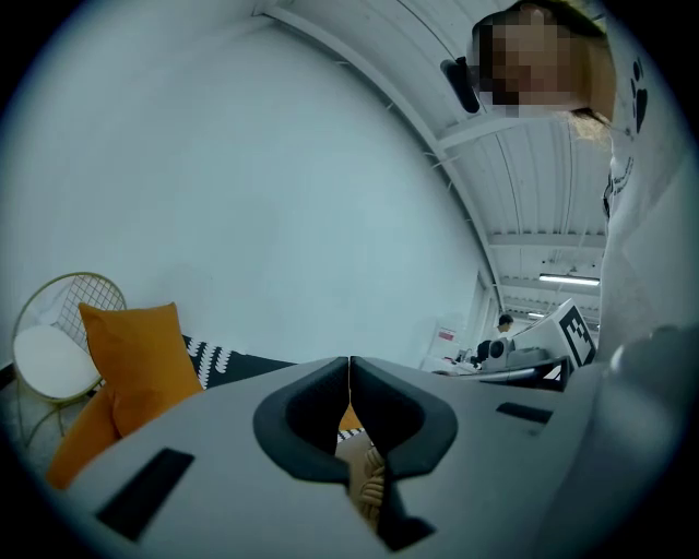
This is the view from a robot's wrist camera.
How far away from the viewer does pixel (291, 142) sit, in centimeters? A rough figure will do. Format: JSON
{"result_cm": 76}
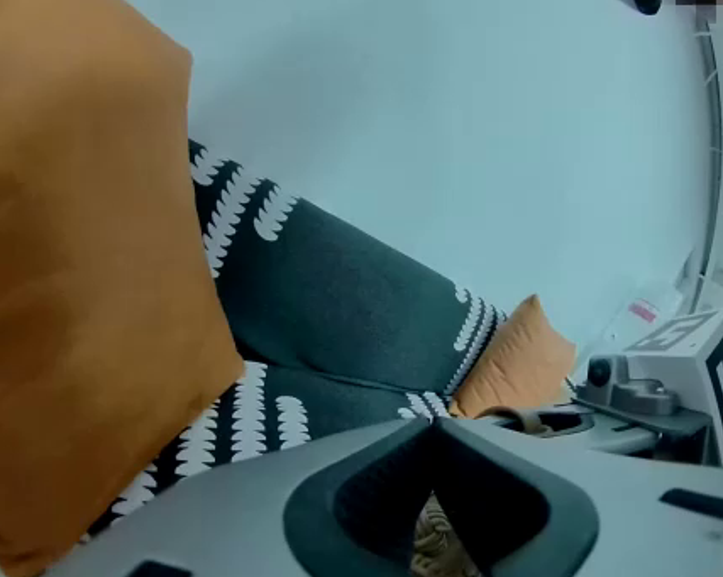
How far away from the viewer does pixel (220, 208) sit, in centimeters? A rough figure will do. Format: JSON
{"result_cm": 41}
